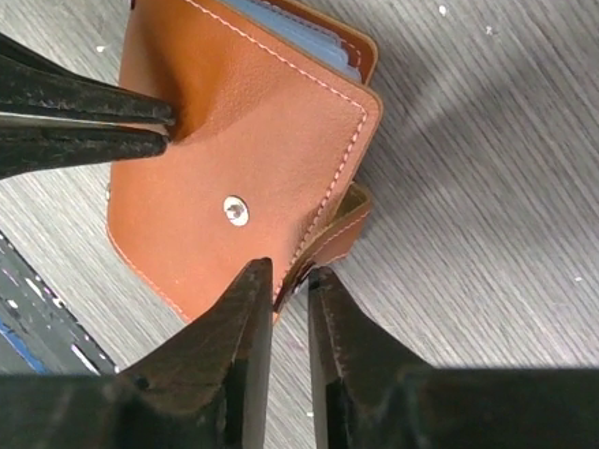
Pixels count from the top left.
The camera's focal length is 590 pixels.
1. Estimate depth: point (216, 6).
approx. 14.0 centimetres
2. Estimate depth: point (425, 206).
approx. 16.6 centimetres
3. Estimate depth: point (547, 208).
approx. 15.0 centimetres
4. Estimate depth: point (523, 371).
approx. 3.5 centimetres
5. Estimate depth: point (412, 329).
approx. 19.2 centimetres
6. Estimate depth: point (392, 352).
approx. 8.9 centimetres
